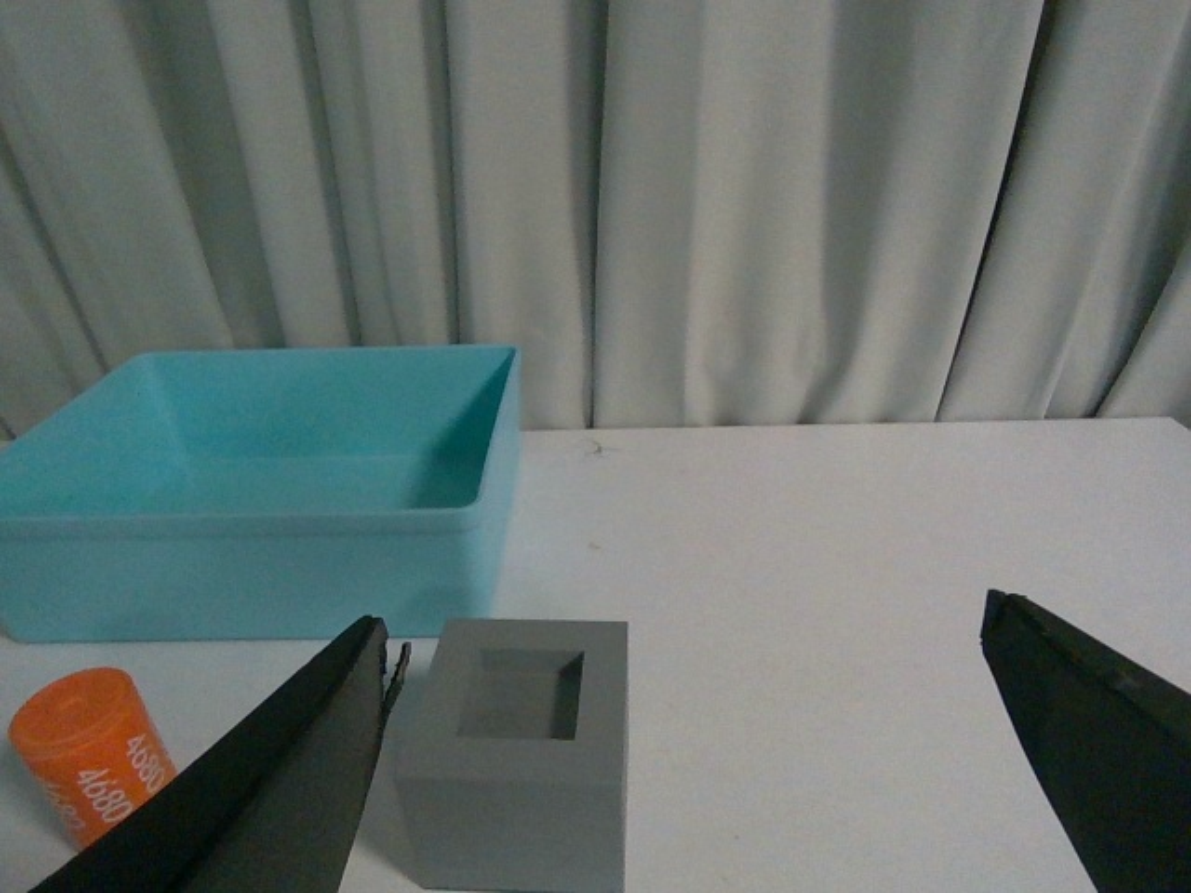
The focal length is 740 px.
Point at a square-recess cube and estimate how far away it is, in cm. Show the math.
Location: (514, 752)
Edge pixels: (399, 753), (626, 757)
Span in the image = sqrt((626 - 399)^2 + (757 - 753)^2) = 227 px
Actual span ≈ 9.0 cm
Depth = focal length * actual span / span in the image = 740 * 9.0 / 227 = 29.3 cm
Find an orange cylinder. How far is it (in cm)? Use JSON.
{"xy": [84, 735], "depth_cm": 30.7}
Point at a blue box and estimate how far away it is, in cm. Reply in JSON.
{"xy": [220, 493], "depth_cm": 60.8}
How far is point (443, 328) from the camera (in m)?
0.642
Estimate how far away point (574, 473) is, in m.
0.629
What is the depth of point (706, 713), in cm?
41.1
